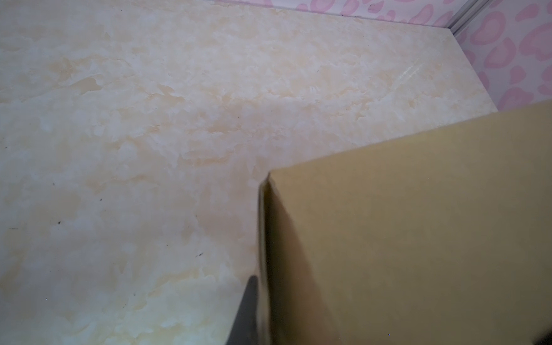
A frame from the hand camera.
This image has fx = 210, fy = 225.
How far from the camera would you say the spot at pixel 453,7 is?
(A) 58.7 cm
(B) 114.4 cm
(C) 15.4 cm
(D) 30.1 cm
A
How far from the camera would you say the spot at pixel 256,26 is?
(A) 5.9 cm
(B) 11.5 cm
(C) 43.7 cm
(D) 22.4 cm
C
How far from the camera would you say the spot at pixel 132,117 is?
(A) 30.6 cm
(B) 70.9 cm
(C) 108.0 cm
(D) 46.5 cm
A
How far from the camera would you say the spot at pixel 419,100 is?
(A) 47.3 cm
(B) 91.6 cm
A
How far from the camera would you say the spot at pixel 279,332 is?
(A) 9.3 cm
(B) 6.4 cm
B
